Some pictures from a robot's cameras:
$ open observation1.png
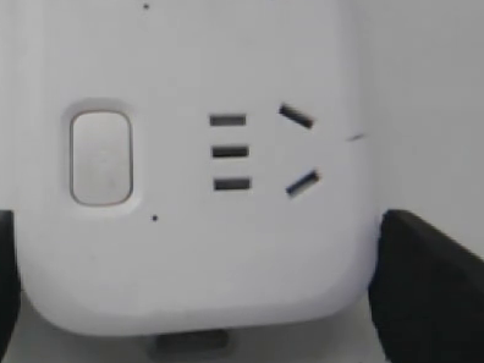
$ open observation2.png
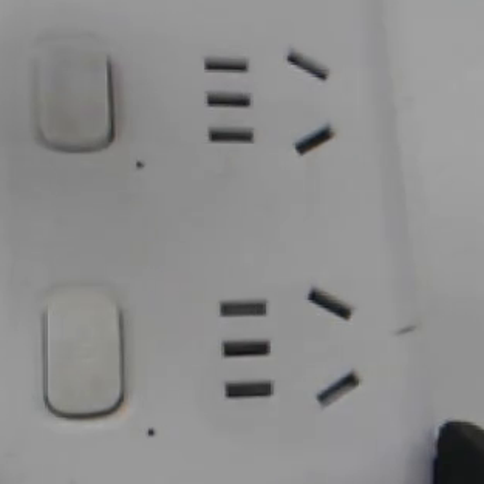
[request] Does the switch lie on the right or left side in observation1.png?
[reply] left
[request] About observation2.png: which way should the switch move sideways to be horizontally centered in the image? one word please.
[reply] right
